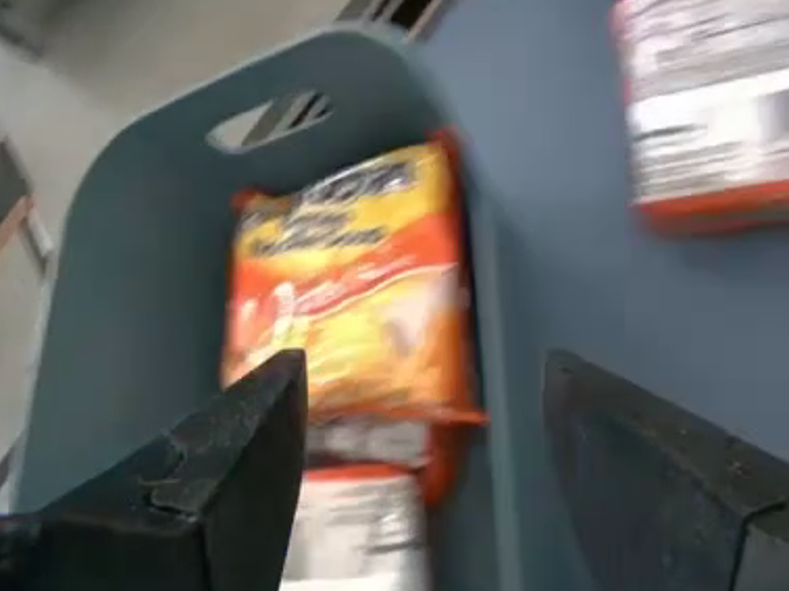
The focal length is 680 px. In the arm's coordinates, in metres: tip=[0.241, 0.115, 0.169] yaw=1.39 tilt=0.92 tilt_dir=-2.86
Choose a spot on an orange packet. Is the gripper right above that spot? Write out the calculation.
Orange packet: at (359, 286)
Where the gripper would land: (641, 490)
Gap right in the image ≈ -0.080 m
Gap up in the image ≈ 0.075 m
Image right, in the arm's axes = (cos(yaw), sin(yaw)) = (cos(1.39), sin(1.39)) = (0.180, 0.984)
Image up, in the arm's axes = (-sin(yaw), cos(yaw)) = (-0.984, 0.180)
Move = gap right · image right + gap up · image up = -0.080 · (0.180, 0.984) + 0.075 · (-0.984, 0.180) = (-0.088, -0.065) m
Target = tip + move = (0.241, 0.115) + (-0.088, -0.065) = (0.153, 0.050) m
Distance to move = √((-0.088)² + (-0.065)²) = 0.109 m
Lined up (within 0.02 m)? 0.109 ≥ 0.02, so no
